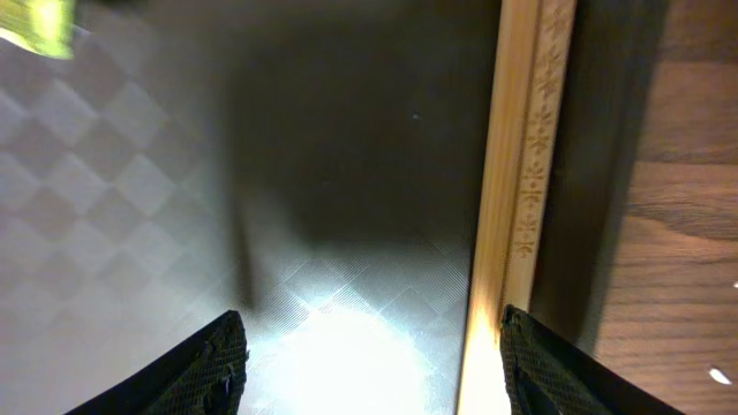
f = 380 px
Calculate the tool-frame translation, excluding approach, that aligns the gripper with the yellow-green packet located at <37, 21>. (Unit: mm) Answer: left by 73, then up by 74
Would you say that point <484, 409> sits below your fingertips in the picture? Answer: yes
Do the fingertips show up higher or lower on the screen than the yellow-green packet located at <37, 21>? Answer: lower
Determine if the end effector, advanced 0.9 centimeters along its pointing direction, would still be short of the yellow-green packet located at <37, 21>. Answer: yes
